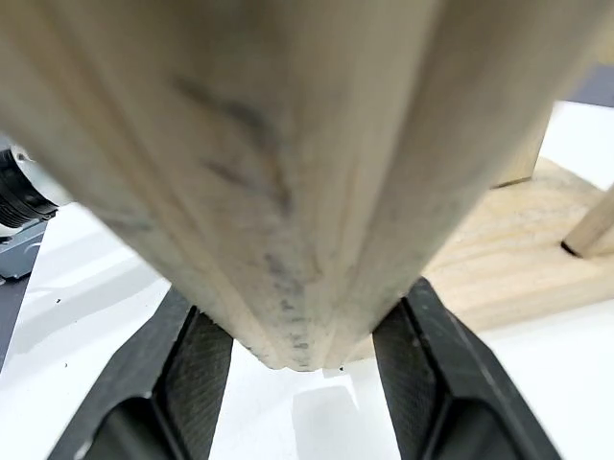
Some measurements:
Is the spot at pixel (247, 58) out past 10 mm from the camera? Yes.
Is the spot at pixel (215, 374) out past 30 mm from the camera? Yes.
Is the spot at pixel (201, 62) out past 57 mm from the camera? No.
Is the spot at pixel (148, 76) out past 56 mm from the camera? No.
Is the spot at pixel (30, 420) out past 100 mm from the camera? Yes.
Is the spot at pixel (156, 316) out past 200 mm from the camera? No.
